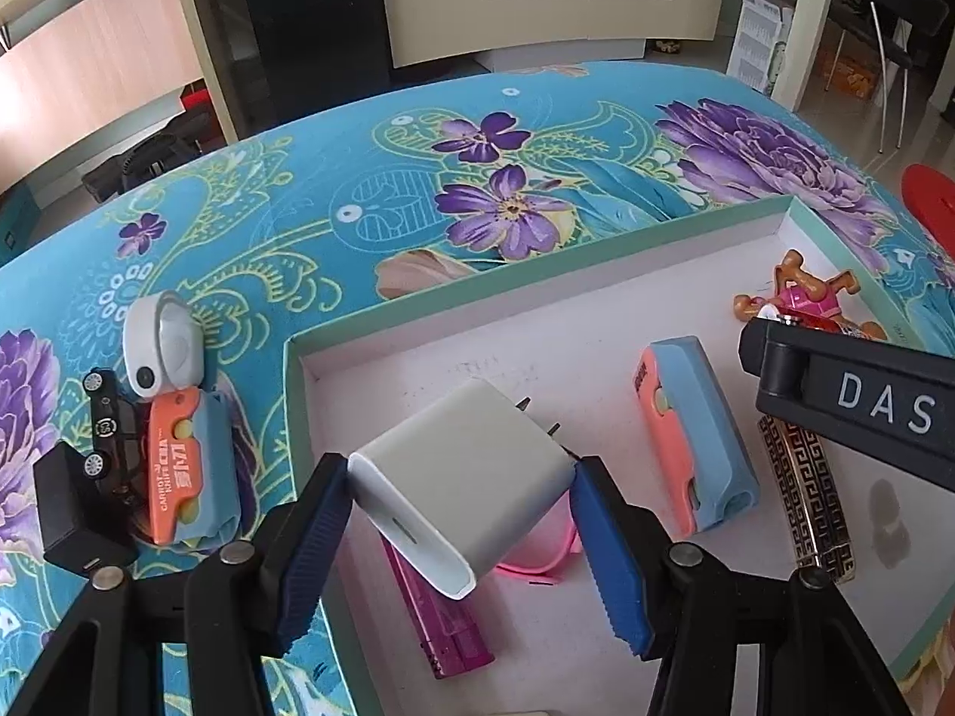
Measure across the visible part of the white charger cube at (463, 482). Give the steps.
Physical span ≈ 3.9 cm
Opposite edges: (402, 422), (521, 539)
Apparent span = sqrt((521 - 402)^2 + (539 - 422)^2) = 167 px
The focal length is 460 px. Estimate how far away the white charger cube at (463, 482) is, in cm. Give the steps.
Distance from the camera = focal length * physical span / apparent span = 460 * 3.9 / 167 = 10.7 cm
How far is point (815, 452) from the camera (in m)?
0.142
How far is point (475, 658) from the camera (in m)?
0.124
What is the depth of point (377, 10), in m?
0.940
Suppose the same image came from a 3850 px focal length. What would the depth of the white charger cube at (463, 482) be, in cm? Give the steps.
Distance from the camera = focal length * physical span / apparent span = 3850 * 3.9 / 167 = 89.9 cm
